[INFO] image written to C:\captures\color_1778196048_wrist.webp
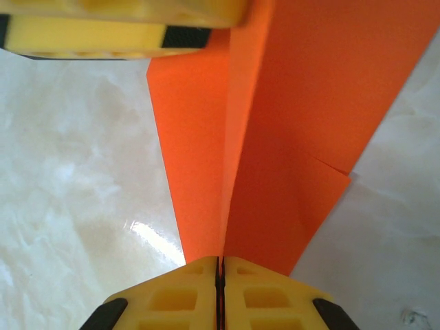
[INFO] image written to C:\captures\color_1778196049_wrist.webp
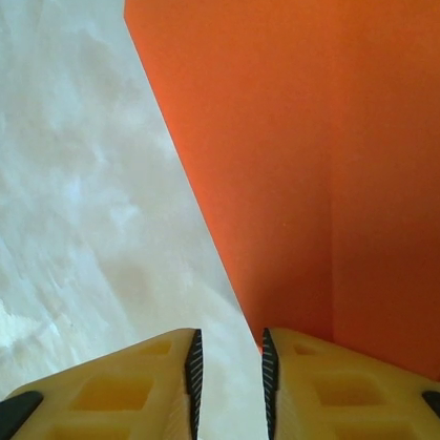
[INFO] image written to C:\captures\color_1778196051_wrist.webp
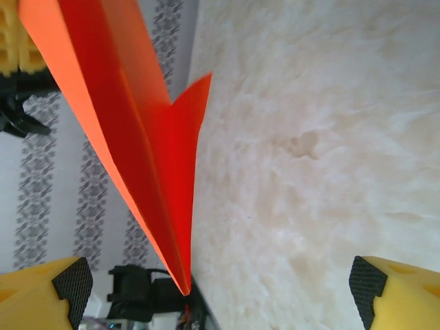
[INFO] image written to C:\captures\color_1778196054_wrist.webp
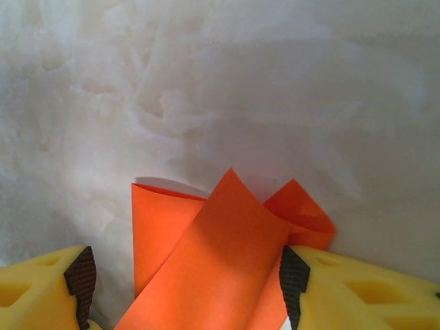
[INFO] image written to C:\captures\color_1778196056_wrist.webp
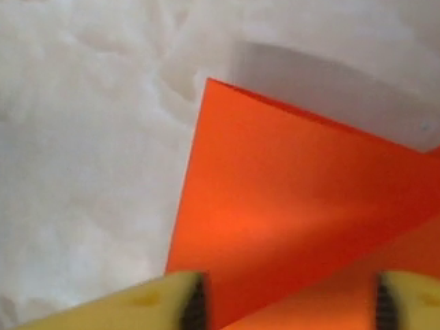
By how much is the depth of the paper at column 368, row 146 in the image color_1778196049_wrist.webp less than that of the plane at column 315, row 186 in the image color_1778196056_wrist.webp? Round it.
0.04 meters
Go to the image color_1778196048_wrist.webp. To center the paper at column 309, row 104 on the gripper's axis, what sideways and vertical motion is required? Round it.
right 0.03 meters, then up 0.05 meters
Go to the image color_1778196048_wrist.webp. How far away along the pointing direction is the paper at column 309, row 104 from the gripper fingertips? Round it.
0.03 meters
